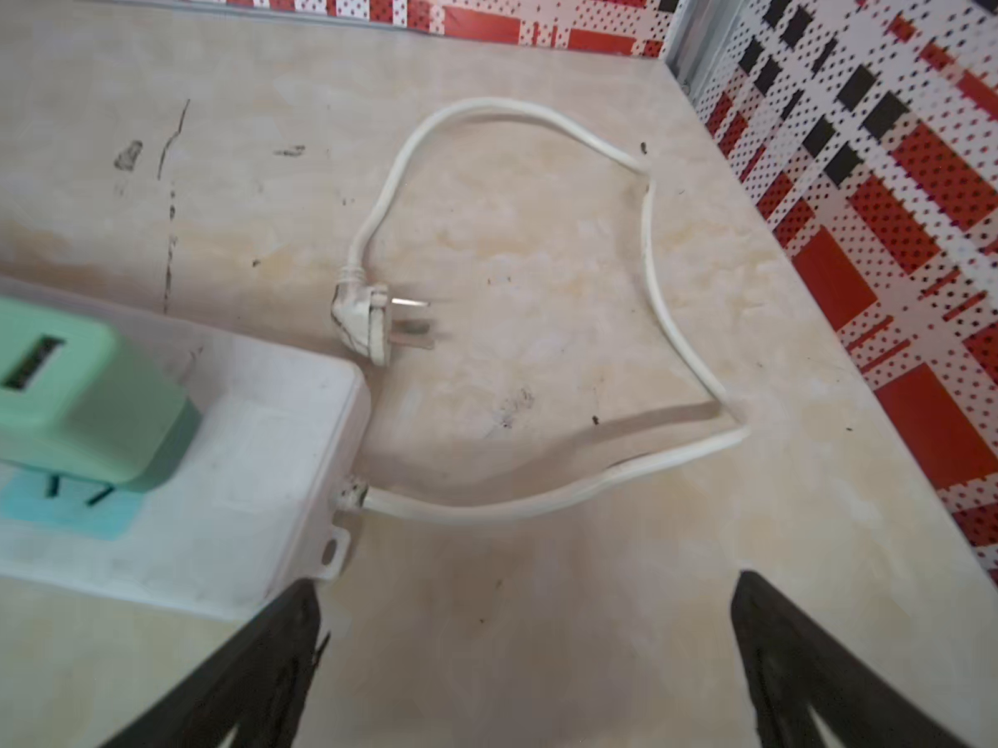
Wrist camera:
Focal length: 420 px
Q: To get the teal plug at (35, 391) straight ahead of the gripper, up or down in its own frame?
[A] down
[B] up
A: [B]
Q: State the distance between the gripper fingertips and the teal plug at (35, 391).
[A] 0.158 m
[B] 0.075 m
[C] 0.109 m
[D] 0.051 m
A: [C]
